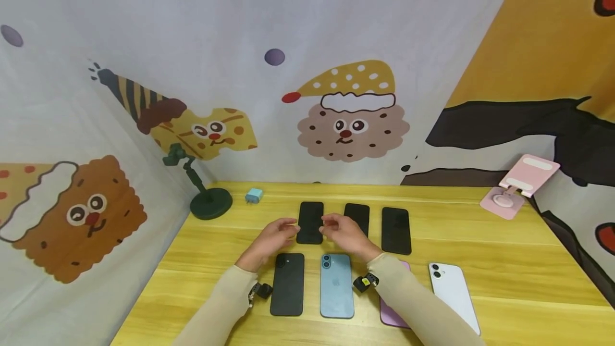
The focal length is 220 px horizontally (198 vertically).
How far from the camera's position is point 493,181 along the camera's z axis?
0.694 meters

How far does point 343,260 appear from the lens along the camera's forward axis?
21.84 inches

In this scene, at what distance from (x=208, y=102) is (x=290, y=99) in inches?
7.28

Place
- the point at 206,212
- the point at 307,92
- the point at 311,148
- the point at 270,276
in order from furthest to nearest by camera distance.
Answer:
the point at 206,212 > the point at 311,148 > the point at 270,276 > the point at 307,92

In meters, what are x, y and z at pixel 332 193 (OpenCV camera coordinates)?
(0.086, 0.072, 0.721)

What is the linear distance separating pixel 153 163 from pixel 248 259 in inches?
13.48

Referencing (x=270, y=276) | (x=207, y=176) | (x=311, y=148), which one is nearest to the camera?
(x=270, y=276)

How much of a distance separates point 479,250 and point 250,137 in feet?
2.168

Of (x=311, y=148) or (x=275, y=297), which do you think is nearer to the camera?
(x=275, y=297)

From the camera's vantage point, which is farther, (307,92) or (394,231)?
(394,231)

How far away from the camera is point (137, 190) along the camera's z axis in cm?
50.2

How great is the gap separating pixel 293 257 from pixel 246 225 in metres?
0.182

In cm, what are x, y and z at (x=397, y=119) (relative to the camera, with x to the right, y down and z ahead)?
(21.3, -13.8, 51.8)

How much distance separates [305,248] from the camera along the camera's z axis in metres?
0.586

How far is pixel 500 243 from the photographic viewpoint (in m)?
0.572

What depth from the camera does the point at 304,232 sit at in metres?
0.912

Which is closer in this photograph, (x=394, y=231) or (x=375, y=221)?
(x=375, y=221)

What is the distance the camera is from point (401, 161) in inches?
25.33

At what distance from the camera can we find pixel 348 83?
1.481ft

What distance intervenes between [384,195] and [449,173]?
21.0 cm

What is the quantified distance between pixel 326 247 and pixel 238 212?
29.4 cm

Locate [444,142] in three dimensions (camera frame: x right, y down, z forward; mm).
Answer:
(359, -88, 582)

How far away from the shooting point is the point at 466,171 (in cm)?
68.1
